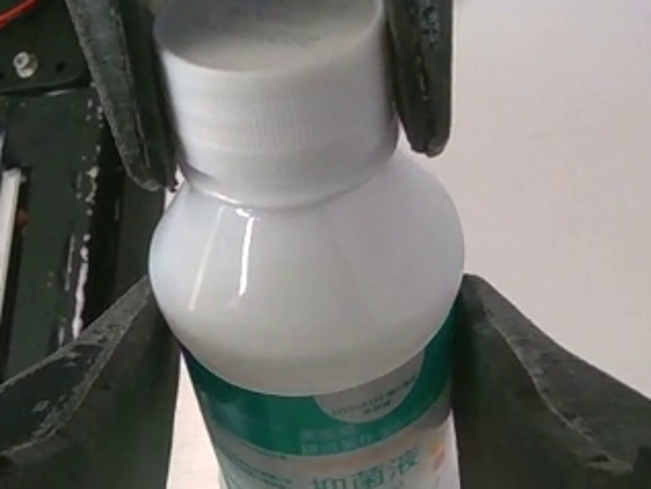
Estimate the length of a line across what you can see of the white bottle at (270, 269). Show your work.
Actual span: about 4.3 cm
Endpoints: (150, 268), (460, 273)
Apparent span = sqrt((460 - 150)^2 + (273 - 268)^2) = 310 px
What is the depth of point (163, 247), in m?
0.12
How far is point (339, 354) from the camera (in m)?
0.11
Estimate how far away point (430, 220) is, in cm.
11.6
